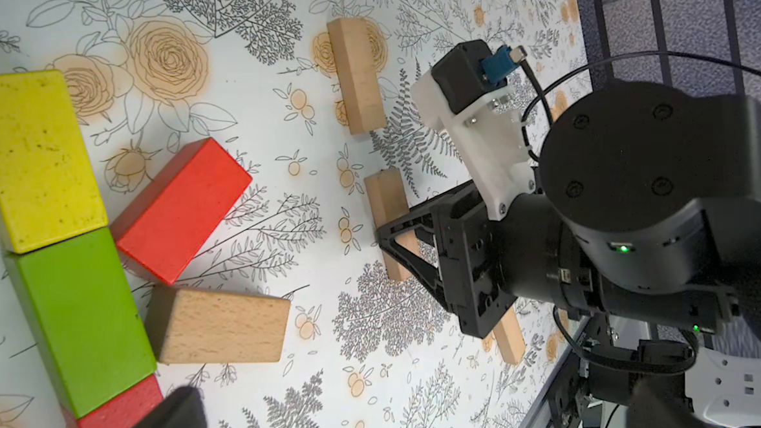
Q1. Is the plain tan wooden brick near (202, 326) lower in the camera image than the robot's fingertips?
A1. No.

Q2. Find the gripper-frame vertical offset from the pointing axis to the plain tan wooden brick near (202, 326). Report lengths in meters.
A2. The gripper should go 0.064 m down.

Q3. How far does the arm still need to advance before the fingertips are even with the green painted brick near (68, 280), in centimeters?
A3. Close to 6.3 cm.

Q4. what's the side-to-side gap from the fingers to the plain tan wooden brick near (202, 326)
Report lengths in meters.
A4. 0.093 m to the left, more or less.

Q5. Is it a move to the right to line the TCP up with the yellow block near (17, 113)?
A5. No

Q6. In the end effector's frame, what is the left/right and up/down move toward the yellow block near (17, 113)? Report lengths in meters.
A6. The alignment correction needed for the yellow block near (17, 113) in the gripper's own frame is 0.140 m to the left and 0.031 m up.

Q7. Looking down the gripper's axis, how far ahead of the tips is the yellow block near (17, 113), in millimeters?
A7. Around 83 mm to go.

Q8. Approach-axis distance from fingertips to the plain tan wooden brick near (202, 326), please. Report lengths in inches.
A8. 3.2 in more.

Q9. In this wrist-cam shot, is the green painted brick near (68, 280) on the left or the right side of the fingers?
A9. For the green painted brick near (68, 280), it's left.

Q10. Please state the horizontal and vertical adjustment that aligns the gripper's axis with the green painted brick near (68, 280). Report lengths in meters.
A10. Go 0.127 m to the left and 0.023 m down.

